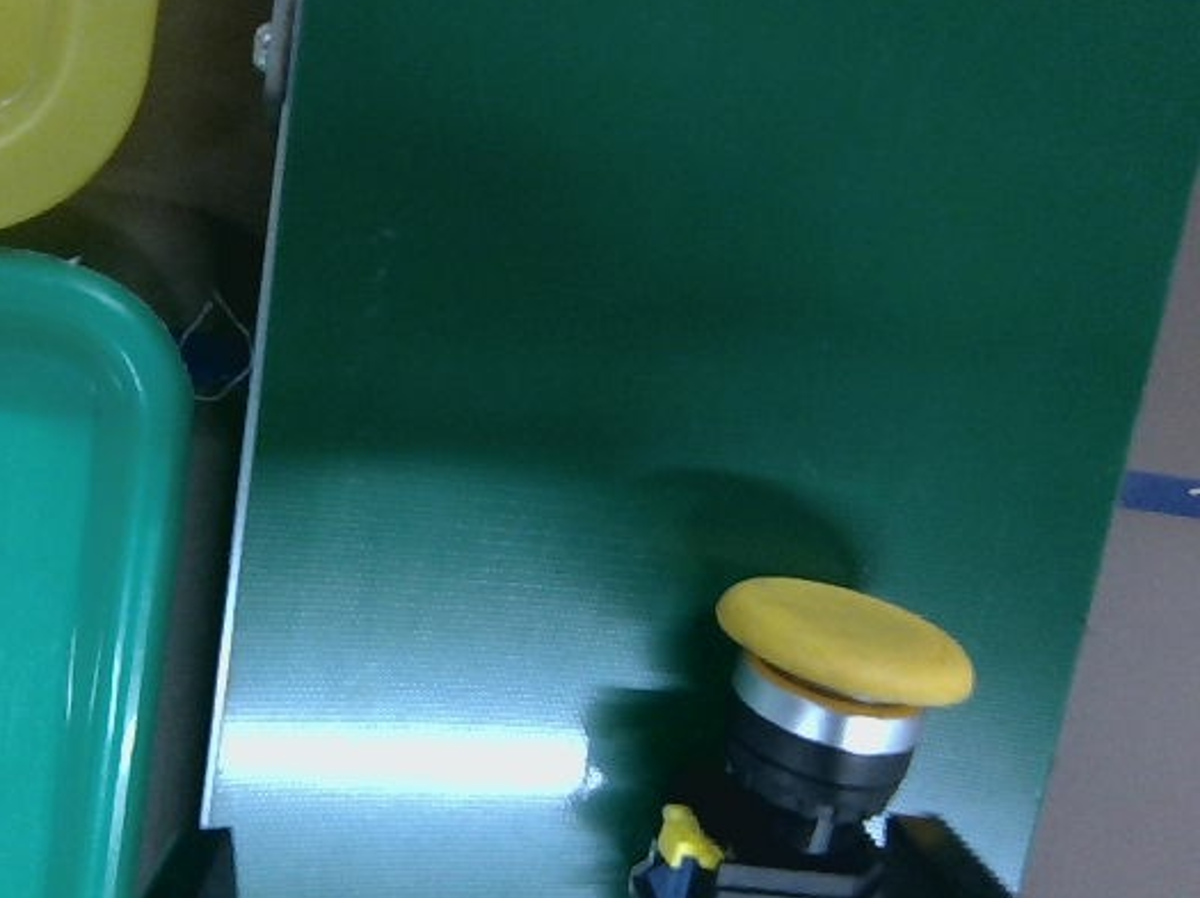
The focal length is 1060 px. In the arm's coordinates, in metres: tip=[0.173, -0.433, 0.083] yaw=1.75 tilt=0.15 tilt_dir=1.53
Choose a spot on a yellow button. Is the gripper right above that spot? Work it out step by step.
Yellow button: at (842, 640)
Spot straight below the gripper: (527, 792)
Error right in the image ≈ 0.043 m
Error up in the image ≈ 0.031 m
Image right, in the arm's axes = (cos(yaw), sin(yaw)) = (cos(1.75), sin(1.75)) = (-0.178, 0.984)
Image up, in the arm's axes = (-sin(yaw), cos(yaw)) = (-0.984, -0.178)
Move = error right × image right + error up × image up = 0.043 × (-0.178, 0.984) + 0.031 × (-0.984, -0.178) = (-0.038, 0.037) m
Target = tip + move = (0.173, -0.433) + (-0.038, 0.037) = (0.135, -0.396) m
Length of the move = √((-0.038)² + 0.037²) = 0.053 m
Lined up (within 0.02 m)? 0.053 ≥ 0.02, so no
